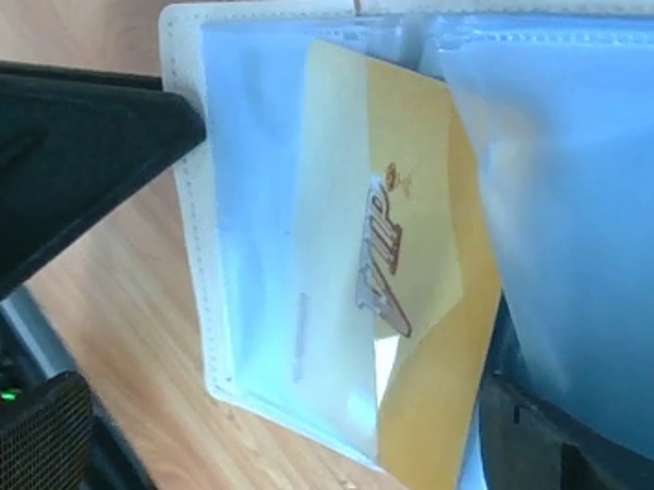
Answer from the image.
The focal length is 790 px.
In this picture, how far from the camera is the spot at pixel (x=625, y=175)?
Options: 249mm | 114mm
114mm

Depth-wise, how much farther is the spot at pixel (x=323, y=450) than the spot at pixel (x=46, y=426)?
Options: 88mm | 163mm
88mm

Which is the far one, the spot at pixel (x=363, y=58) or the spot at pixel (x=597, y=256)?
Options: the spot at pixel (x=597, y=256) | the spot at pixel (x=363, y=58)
the spot at pixel (x=363, y=58)

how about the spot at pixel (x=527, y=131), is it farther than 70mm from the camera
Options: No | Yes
Yes

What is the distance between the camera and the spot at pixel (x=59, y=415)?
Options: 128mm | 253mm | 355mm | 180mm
128mm

